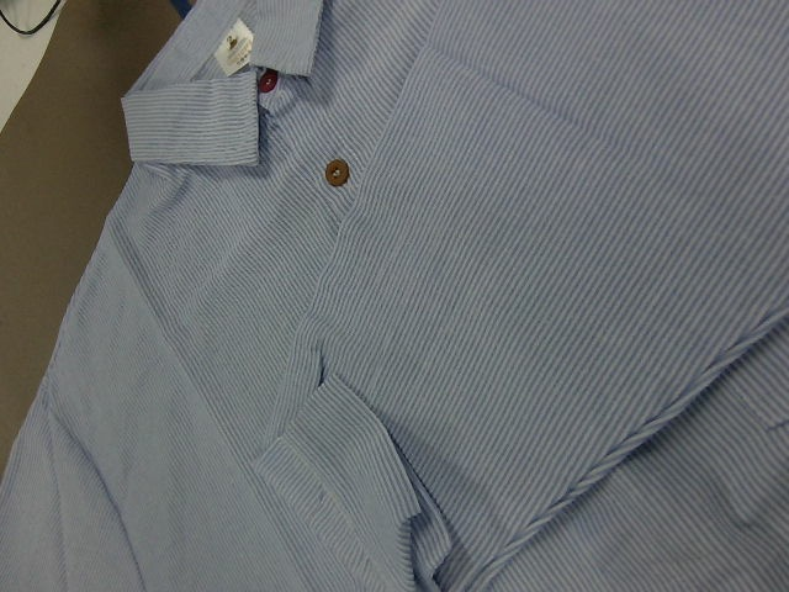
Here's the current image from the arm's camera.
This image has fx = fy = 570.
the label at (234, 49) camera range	32.1 centimetres
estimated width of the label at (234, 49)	2.6 centimetres
